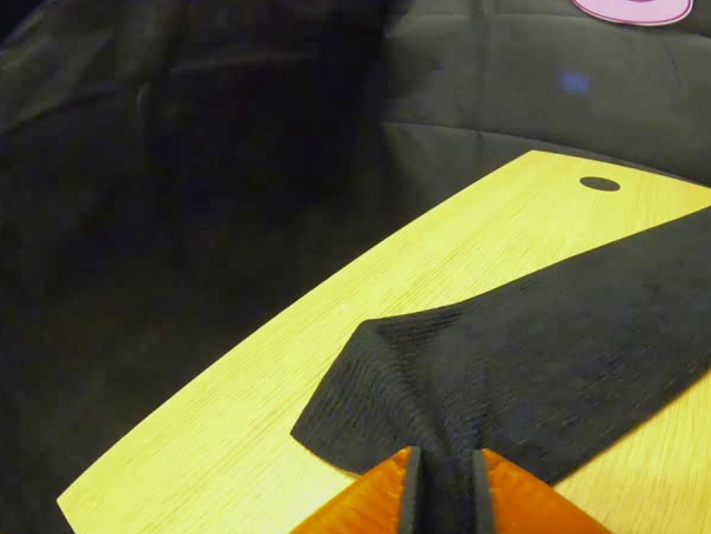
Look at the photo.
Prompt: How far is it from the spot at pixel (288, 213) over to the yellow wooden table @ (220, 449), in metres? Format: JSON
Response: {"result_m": 0.540}

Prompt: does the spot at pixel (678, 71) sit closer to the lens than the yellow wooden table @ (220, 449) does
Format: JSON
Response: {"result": false}

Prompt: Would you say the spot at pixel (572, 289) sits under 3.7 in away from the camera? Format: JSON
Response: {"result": false}

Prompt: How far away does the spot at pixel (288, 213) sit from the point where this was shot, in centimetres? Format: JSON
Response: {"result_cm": 65.5}

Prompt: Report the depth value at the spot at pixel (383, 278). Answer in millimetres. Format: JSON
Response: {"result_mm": 266}

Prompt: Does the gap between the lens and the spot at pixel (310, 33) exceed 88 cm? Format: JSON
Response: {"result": false}

